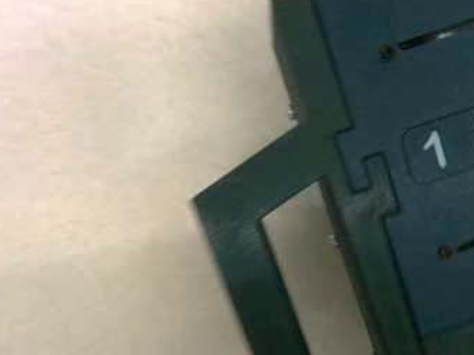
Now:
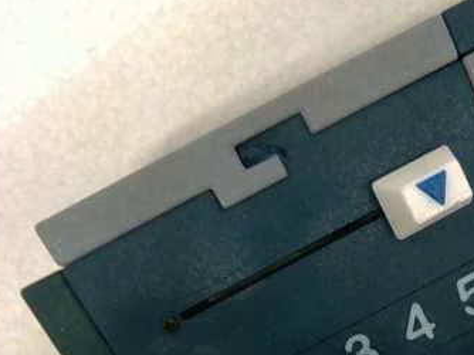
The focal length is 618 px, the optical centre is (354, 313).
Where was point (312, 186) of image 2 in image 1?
out of view
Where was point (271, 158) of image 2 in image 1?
out of view
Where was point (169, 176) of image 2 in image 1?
out of view
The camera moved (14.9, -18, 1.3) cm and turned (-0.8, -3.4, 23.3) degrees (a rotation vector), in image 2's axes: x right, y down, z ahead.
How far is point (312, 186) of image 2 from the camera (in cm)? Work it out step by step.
In image 1: out of view, so can't triangulate
Estimated depth ≈ 14.6 cm
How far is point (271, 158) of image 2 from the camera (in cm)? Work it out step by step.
In image 1: out of view, so can't triangulate
Estimated depth ≈ 14.4 cm
